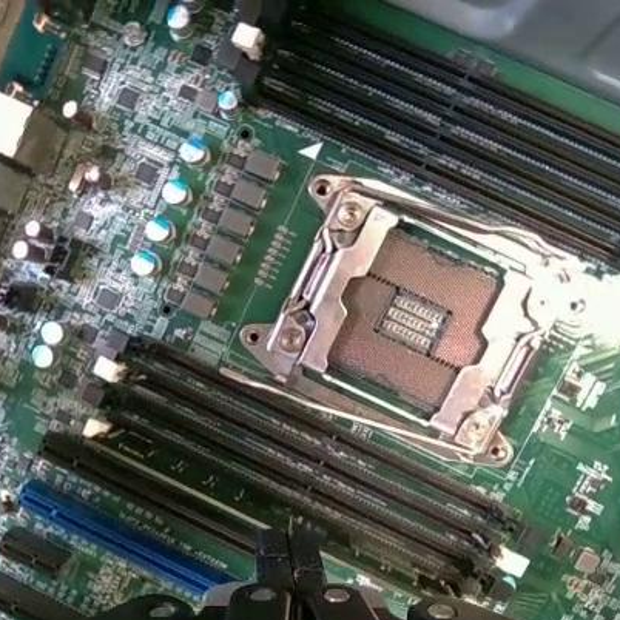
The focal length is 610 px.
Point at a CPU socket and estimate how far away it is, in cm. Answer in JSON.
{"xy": [415, 320], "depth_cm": 20.6}
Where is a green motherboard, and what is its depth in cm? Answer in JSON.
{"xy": [617, 427], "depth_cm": 20.2}
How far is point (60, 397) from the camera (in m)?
0.224
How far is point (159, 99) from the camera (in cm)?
21.0
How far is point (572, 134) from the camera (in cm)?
19.3
